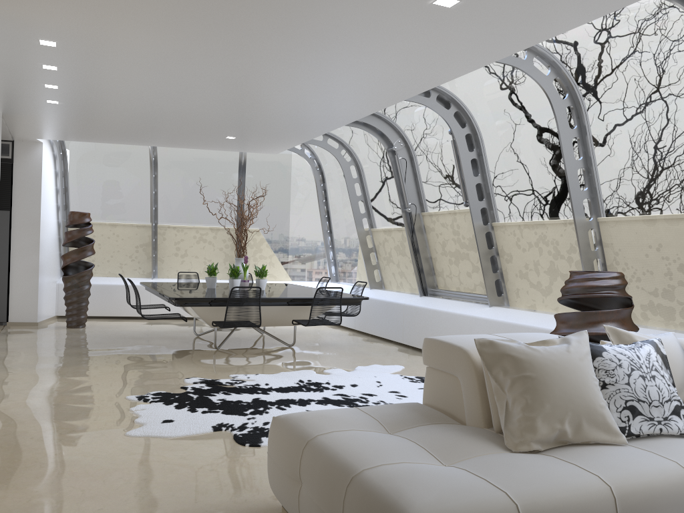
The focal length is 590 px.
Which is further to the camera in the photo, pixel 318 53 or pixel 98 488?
pixel 318 53

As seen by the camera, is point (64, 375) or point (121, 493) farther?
point (64, 375)

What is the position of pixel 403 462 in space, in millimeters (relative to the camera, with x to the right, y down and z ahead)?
(246, 822, 2363)

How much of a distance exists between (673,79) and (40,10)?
4765mm

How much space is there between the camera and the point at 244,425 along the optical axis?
4398mm

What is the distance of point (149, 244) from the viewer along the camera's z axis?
1092cm

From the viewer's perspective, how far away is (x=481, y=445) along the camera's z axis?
2.61m

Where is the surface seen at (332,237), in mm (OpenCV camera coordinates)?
(-188, -369, 11485)

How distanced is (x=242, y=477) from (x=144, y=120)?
5.40 metres

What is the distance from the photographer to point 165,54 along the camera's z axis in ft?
16.0

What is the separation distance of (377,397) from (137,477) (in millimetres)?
2523

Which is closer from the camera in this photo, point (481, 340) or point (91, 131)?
point (481, 340)

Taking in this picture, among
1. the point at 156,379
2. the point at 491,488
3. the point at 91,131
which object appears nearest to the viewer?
the point at 491,488

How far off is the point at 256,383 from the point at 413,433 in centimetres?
326

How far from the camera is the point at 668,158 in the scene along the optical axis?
495 centimetres

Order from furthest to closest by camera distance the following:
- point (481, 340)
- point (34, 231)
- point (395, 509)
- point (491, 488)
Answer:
point (34, 231)
point (481, 340)
point (491, 488)
point (395, 509)

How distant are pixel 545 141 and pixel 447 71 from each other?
5.26 feet

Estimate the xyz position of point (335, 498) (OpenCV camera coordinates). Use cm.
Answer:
(-2, 95, 232)

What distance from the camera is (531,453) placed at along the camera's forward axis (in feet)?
8.65

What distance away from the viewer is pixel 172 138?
8.64m

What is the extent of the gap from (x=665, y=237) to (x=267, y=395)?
3734 millimetres

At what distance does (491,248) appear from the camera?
23.7 ft

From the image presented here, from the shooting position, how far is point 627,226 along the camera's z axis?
5403mm
